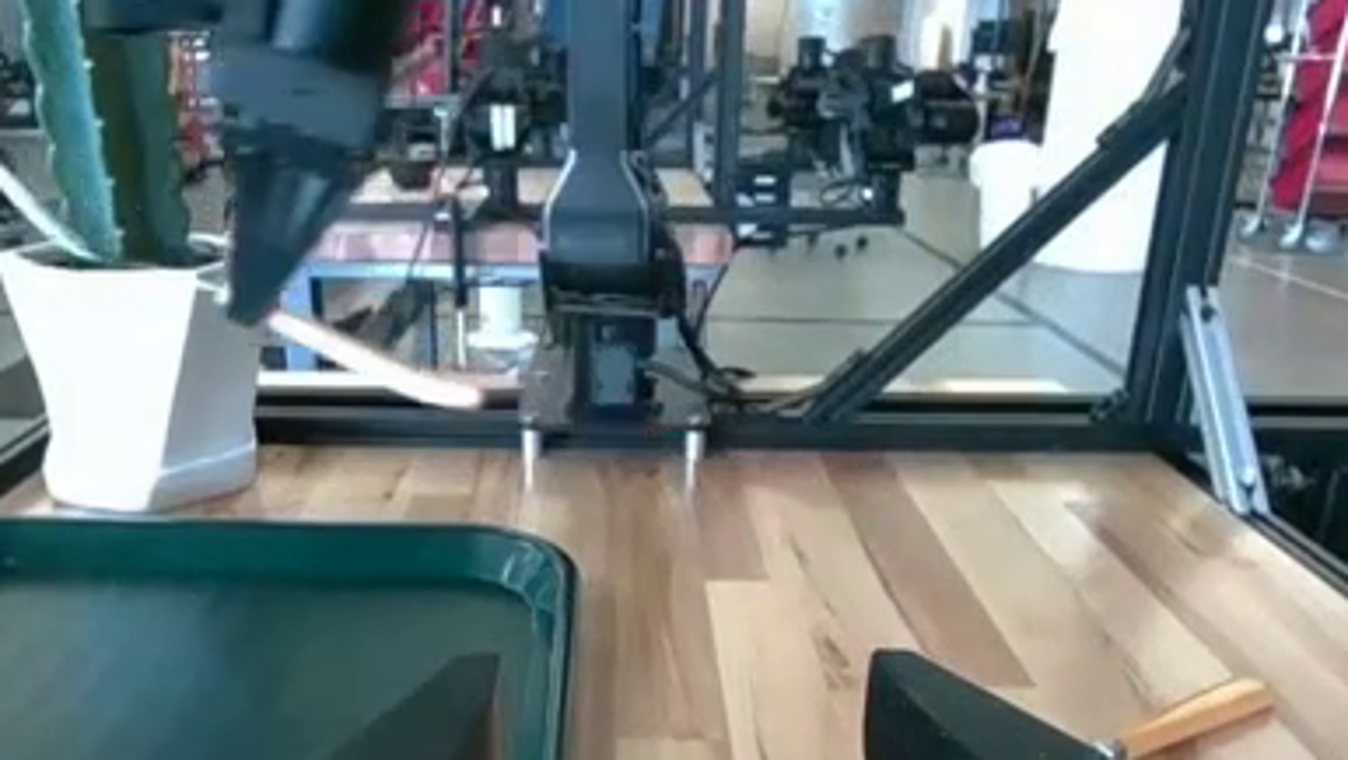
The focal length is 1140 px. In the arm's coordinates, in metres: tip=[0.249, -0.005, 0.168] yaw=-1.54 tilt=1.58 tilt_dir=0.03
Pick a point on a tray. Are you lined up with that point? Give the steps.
Tray: pixel (22, 709)
Going straight down, the gripper lands: below the image
Offset right in the image ≈ -0.242 m
Offset up in the image ≈ 0.302 m
Image right, in the arm's axes = (cos(yaw), sin(yaw)) = (cos(-1.54), sin(-1.54)) = (0.031, -1.000)
Image up, in the arm's axes = (-sin(yaw), cos(yaw)) = (1.000, 0.031)
Move = offset right * image right + offset up * image up = -0.242 * (0.031, -1.000) + 0.302 * (1.000, 0.031) = (0.294, 0.251) m
Target = tip + move = (0.249, -0.005) + (0.294, 0.251) = (0.543, 0.246) m
Length of the move = sqrt(0.294^2 + 0.251^2) = 0.387 m
Lined up (within 0.02 m)? 0.387 >= 0.02, so no
